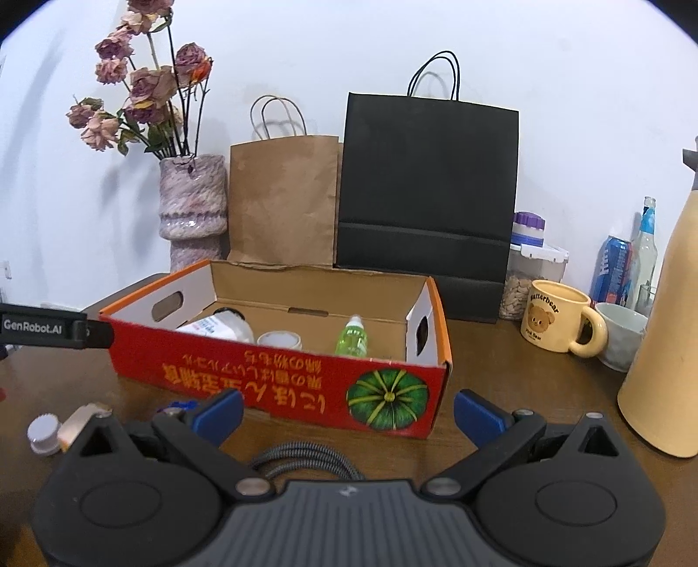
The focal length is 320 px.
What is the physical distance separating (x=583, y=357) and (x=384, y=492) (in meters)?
0.430

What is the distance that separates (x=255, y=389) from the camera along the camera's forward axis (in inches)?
9.64

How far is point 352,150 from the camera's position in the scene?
419mm

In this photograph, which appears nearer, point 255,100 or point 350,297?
point 350,297

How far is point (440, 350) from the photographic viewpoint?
23.6cm

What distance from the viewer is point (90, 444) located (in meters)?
0.060

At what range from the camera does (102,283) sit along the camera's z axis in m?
0.724

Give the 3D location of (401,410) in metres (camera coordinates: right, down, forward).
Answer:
(0.037, 0.070, 0.229)

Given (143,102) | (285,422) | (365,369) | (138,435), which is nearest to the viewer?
(138,435)

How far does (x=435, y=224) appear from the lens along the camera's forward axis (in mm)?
434

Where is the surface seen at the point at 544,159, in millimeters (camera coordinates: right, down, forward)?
(350, -281, 459)

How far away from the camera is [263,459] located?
0.203 m

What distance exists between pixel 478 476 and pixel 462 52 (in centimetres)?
63.3

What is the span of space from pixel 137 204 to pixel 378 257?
23.50 inches

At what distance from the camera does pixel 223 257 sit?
1.970 ft

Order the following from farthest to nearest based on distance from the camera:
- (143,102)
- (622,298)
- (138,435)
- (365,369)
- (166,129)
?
1. (622,298)
2. (166,129)
3. (143,102)
4. (365,369)
5. (138,435)

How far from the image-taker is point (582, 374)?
32.8 centimetres

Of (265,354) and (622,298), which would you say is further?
(622,298)

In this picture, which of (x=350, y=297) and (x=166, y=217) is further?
(x=166, y=217)

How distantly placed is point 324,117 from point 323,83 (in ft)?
0.230

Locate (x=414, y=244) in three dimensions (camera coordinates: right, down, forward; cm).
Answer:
(9.1, -10.0, 44.9)

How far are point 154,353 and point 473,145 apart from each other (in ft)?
1.505

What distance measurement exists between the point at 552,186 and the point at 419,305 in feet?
1.209
